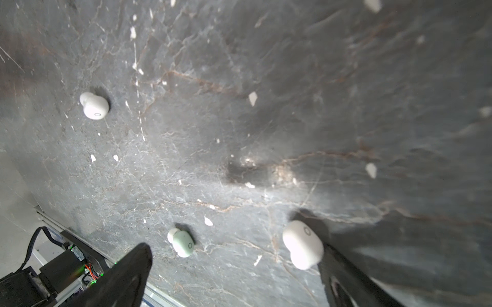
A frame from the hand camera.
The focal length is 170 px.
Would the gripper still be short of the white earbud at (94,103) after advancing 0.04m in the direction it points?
yes

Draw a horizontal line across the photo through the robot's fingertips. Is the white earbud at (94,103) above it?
Yes.

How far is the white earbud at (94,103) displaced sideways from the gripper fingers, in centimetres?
Roughly 10.7cm to the left for the white earbud at (94,103).

